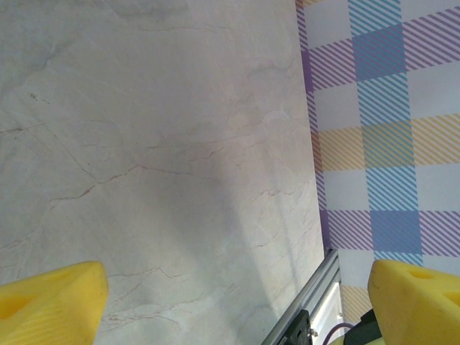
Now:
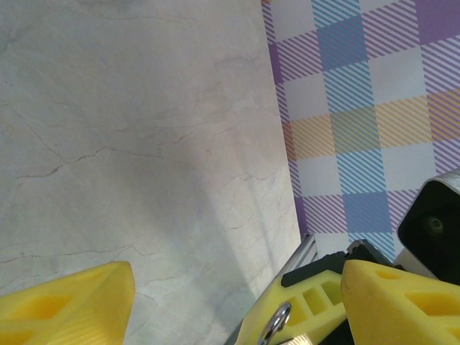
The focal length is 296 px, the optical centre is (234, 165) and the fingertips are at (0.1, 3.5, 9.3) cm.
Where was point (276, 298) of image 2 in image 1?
out of view
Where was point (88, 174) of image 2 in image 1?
[119, 194]
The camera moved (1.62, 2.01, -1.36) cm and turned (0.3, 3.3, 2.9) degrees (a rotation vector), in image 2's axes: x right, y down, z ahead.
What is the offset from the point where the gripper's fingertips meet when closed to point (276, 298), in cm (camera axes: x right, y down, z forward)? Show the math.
Same point in image 1: out of view, so can't triangulate
Depth: about 12.9 cm
Right of the camera = (x - centre x) * depth / focal length = (276 - 234) * 12.9 / 296 = 1.8 cm
Down from the camera = (y - centre y) * depth / focal length = (298 - 165) * 12.9 / 296 = 5.8 cm
Offset = (right, down, depth) - fingertips = (1.8, 5.8, 12.9) - (0.1, 3.5, 9.3) = (1.7, 2.3, 3.6) cm
Between the fingers? no
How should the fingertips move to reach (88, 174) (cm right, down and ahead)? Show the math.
Same point in image 1: (119, 194)
Lens distortion: small
Corrected for the turn = (119, 194) rotated by (-0.3, -3.3, -2.9) degrees = (101, 203)
Disparity in y = 203 - 174 = 29 px
Pixels from centre = 203 - 165 = 38 px
Depth = (focal length * move down - pixels from centre * move ahead) / disparity = (296 * 2.01 - 38 * (-1.36)) / 29 = (594.96 - (-51.68)) / 29 = 646.64 / 29 = 22.3 cm
Right of the camera = (x - centre x) * depth / focal length = (88 - 234) * 22.3 / 296 = -11.0 cm
Down from the camera = (y - centre y) * depth / focal length = (174 - 165) * 22.3 / 296 = 0.7 cm
Offset = (right, down, depth) - fingertips = (-11.0, 0.7, 22.3) - (0.1, 3.5, 9.3) = (-11.1, -2.8, 13.0) cm
Between the fingers? no
